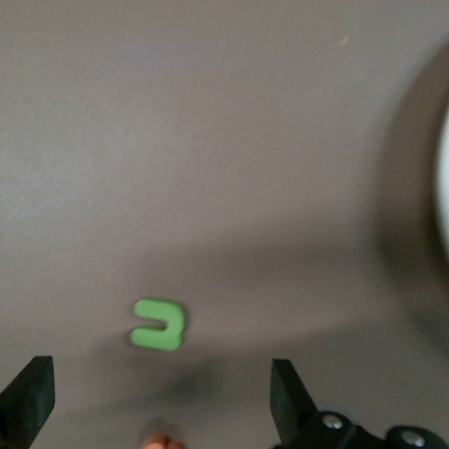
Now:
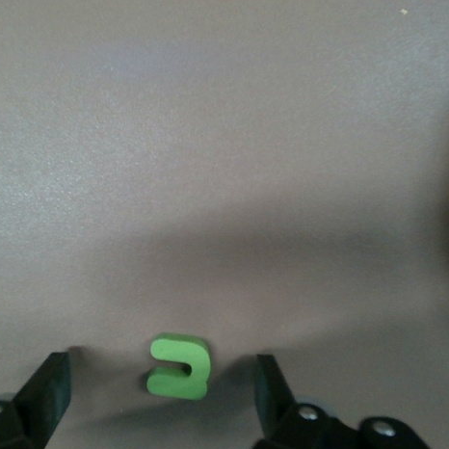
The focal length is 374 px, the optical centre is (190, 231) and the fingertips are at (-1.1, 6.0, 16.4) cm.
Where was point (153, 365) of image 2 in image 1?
[137, 324]
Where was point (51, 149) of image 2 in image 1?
[59, 145]
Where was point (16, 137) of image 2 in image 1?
[31, 135]
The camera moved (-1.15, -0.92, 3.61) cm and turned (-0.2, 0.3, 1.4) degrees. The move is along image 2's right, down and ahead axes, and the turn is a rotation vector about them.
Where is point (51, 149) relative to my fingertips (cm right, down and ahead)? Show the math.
Same point in image 1: (59, 145)
Lens distortion: small
With the camera's turn undone = (59, 145) rotated by (0.2, -0.3, -1.4) degrees = (55, 147)
Disparity in x = 55 - 51 = 4 px, too small to triangulate
Depth ~ 15.1 cm
Right of the camera = (x - centre x) * depth / focal length = (51 - 190) * 15.1 / 374 = -5.6 cm
Down from the camera = (y - centre y) * depth / focal length = (149 - 231) * 15.1 / 374 = -3.3 cm
From the fingertips = (right, down, depth) - fingertips = (-5.6, -3.3, 15.1) - (-1.1, 6.0, 16.4) = (-4.5, -9.3, -1.3) cm
Between the fingers? no
